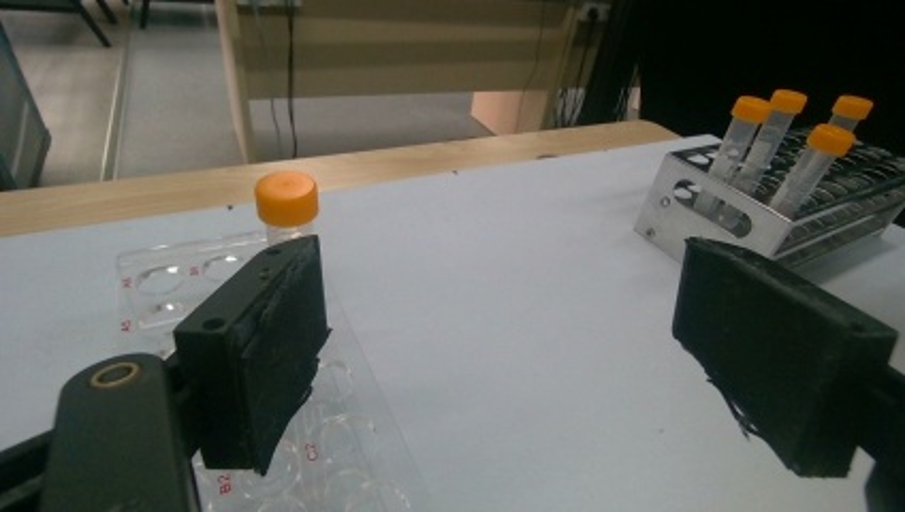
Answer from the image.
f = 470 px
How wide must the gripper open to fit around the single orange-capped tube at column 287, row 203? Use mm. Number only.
20
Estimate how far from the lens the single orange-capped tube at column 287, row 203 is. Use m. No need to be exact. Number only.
0.16
